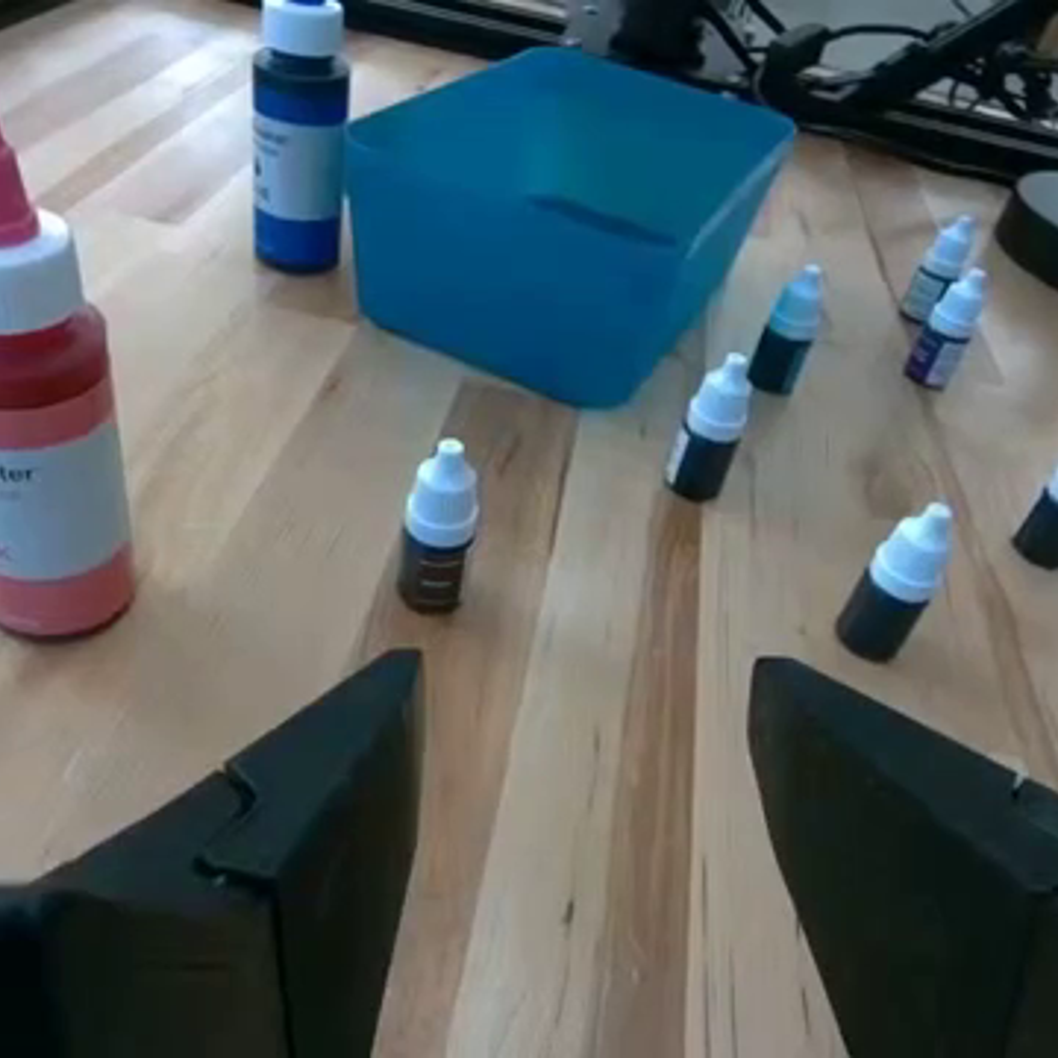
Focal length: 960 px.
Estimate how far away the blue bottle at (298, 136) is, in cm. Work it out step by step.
Real size ~ 3.2 cm
Endpoints: (254, 136), (342, 136)
Size in pixels = 342 - 254 = 88 px
Depth = focal length * real size / size in pixels = 960 * 3.2 / 88 = 34.9 cm
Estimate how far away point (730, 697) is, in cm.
24.5
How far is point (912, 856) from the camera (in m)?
0.07
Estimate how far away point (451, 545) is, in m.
0.24
